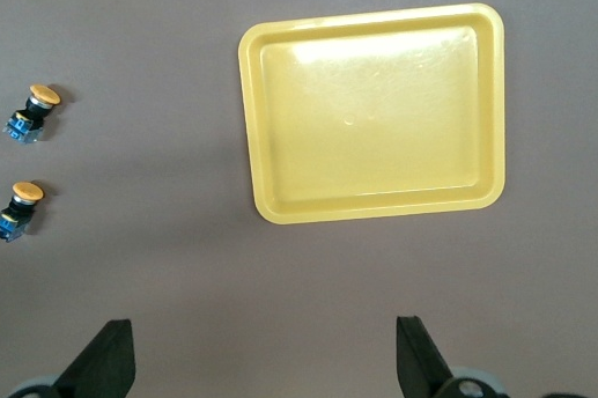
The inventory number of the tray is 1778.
Question: 50 cm of clearance, enough for the yellow tray near (375, 206)? (Y/N)
Answer: Y

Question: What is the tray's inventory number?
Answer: The tray's inventory number is 1778.

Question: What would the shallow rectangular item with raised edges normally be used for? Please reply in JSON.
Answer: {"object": "tray", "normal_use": "holding or carrying items"}

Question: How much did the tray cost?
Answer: Can't tell from the photo.

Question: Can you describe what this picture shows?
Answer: A yellow tray lies on a plain grey surface, with two small orange-topped objects with black and blue parts at the left and dark gripper fingers at the bottom edge.

